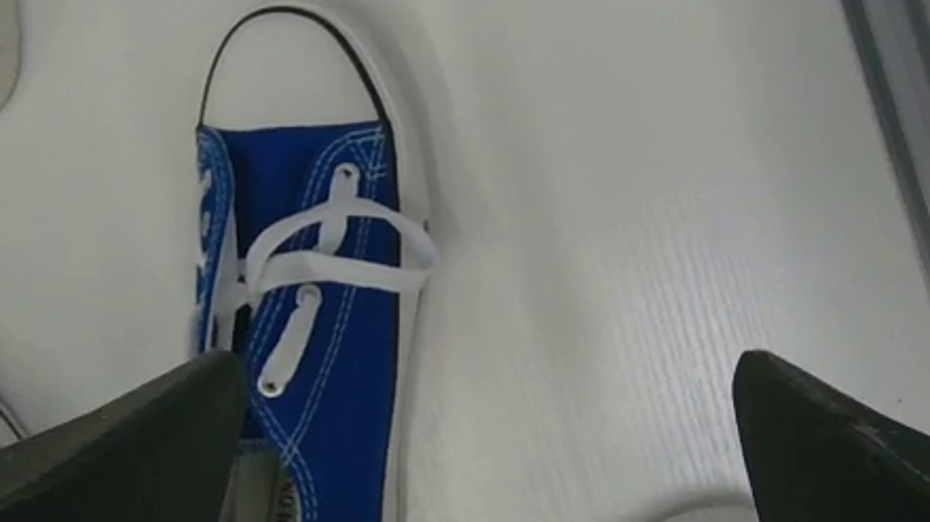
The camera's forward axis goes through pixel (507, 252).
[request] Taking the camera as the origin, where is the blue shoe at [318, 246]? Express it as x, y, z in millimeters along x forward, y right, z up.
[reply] [299, -68, 2]
